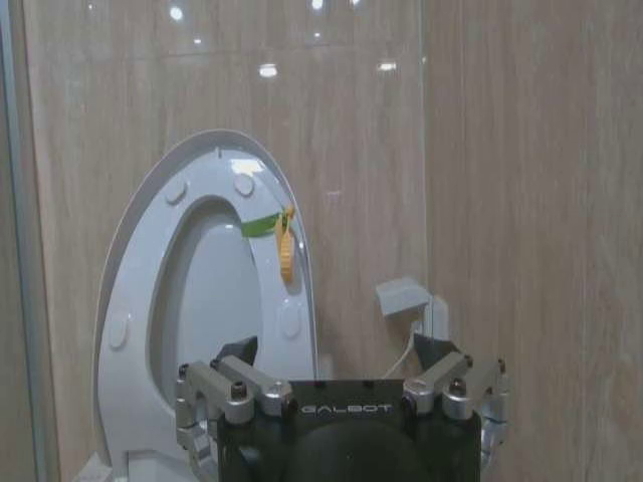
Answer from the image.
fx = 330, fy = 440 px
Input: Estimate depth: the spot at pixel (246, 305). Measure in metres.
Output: It's about 0.622 m away.
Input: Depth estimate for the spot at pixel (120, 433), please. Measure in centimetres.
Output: Its depth is about 56.3 cm.
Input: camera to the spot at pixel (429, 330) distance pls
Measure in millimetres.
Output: Its depth is about 712 mm.
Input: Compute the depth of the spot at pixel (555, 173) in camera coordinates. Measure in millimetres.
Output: It's about 358 mm away.
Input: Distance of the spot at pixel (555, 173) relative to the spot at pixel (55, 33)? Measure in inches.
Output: Approximately 47.6 in.
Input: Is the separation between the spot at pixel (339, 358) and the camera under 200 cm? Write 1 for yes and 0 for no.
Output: 1
